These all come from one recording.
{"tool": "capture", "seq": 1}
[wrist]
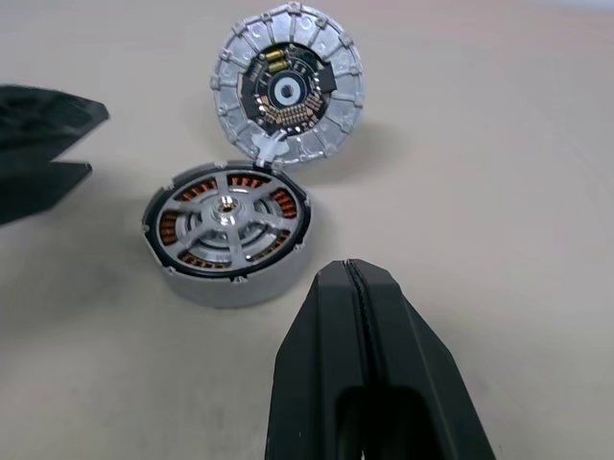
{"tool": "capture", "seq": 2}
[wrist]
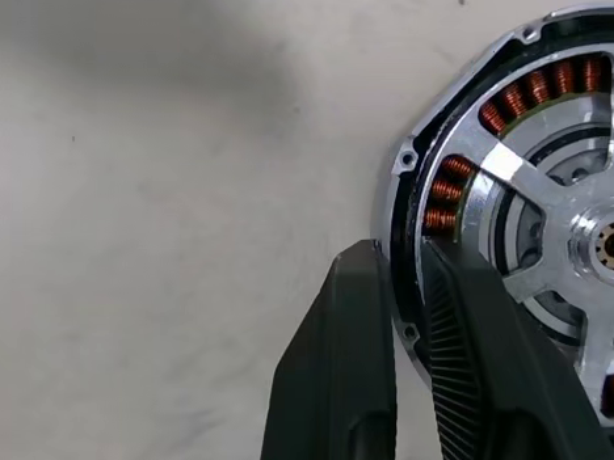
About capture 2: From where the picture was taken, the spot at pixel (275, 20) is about 12 cm away.
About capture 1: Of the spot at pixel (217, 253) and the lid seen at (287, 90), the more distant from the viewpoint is the lid seen at (287, 90).
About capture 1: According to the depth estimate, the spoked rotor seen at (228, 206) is 22 cm from the camera.
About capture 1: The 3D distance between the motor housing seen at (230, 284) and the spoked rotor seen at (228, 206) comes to 5 cm.
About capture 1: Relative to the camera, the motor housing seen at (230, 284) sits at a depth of 18 cm.
